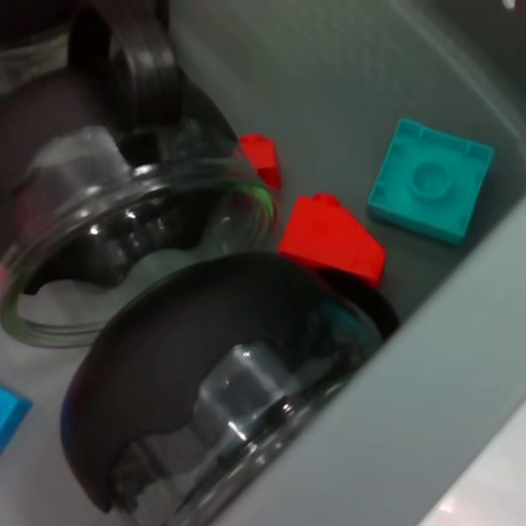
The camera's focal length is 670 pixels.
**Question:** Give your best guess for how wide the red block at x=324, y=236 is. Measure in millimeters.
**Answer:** 19 mm

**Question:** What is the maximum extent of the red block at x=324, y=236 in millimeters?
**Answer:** 30 mm

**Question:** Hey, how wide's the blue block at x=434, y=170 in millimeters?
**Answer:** 32 mm

